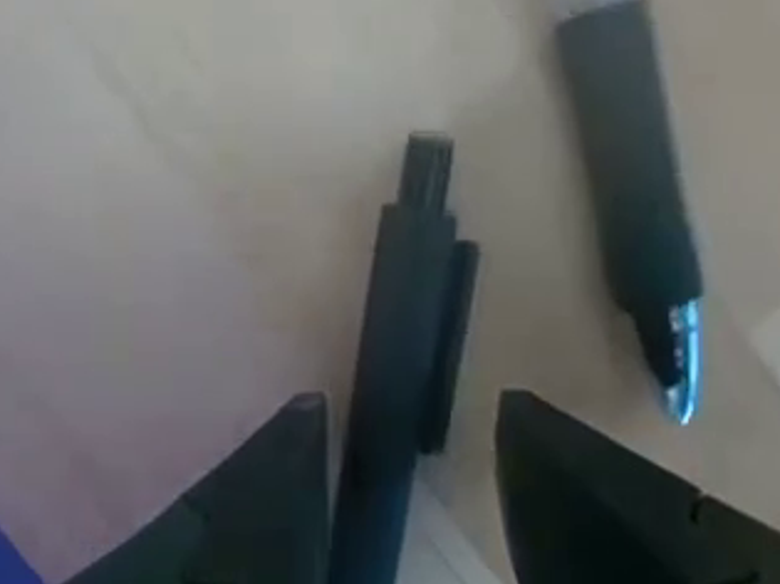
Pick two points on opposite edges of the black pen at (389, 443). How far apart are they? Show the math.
True size ≈ 1.3 cm
Opposite edges: (346, 436), (439, 451)
Apparent size = √((439 - 346)² + (451 - 436)²) = 94 px
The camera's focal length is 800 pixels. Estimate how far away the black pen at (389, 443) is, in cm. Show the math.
Distance from the camera = focal length × true size / apparent size = 800 × 1.3 / 94 = 11.1 cm
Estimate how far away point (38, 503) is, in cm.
11.2
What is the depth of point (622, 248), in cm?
10.2
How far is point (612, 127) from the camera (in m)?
0.101
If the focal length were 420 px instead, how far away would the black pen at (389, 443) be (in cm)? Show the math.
Distance from the camera = focal length × true size / apparent size = 420 × 1.3 / 94 = 5.8 cm
